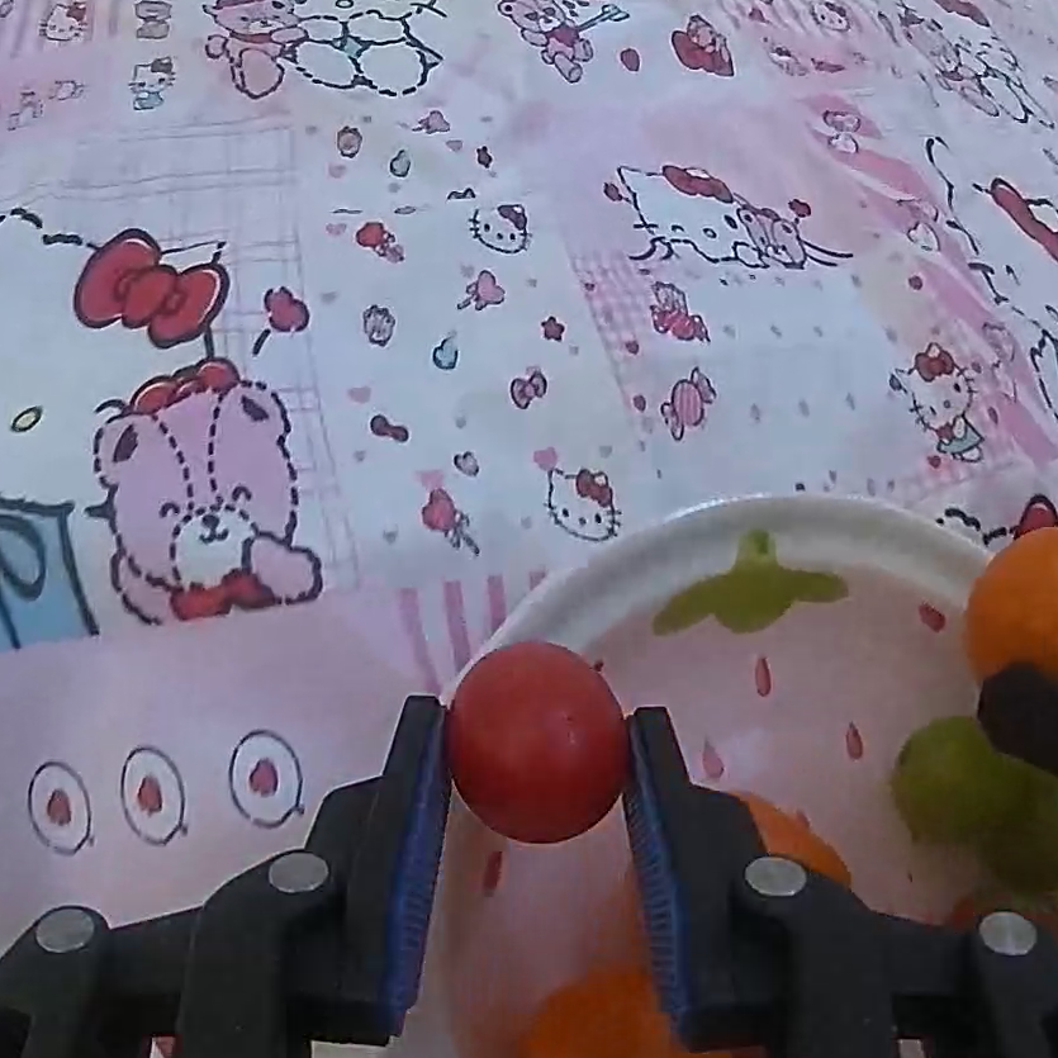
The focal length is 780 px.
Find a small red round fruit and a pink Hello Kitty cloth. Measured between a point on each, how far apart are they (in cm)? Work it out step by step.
Small red round fruit: pixel (537, 759), depth ≈ 10.2 cm
Pink Hello Kitty cloth: pixel (402, 288), depth ≈ 18.7 cm
Difference in the image plane ≈ 9.7 cm
Depth difference = 18.7 - 10.2 = 8.5 cm
Straight-line distance = √(difference in the image plane² + depth difference²) = √(9.7² + 8.5²) = 12.9 cm
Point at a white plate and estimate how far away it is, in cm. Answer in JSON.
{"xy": [845, 541], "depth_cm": 17.5}
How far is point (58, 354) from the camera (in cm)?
16.2
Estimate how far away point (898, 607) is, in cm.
17.9
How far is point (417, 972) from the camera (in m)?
0.071
